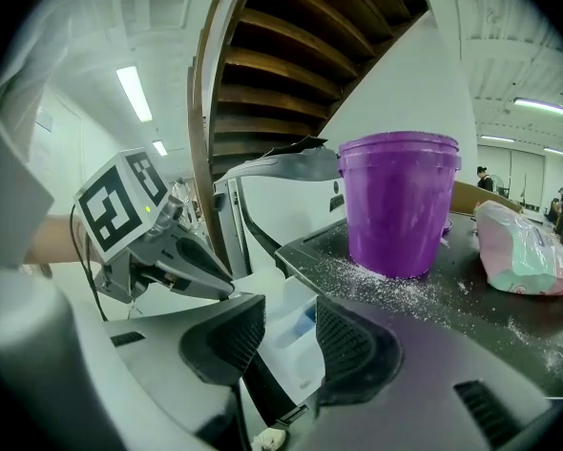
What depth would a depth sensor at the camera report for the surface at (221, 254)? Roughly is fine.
1533 millimetres

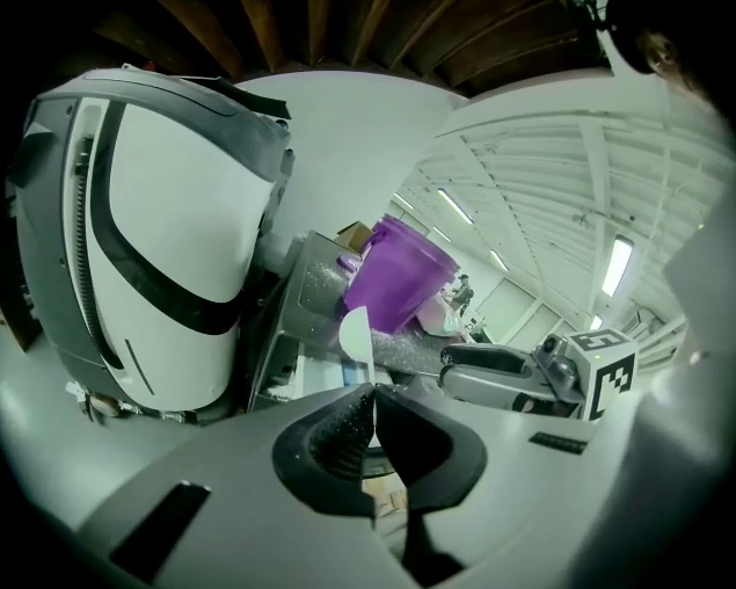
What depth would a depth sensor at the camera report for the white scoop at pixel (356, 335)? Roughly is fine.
140 millimetres

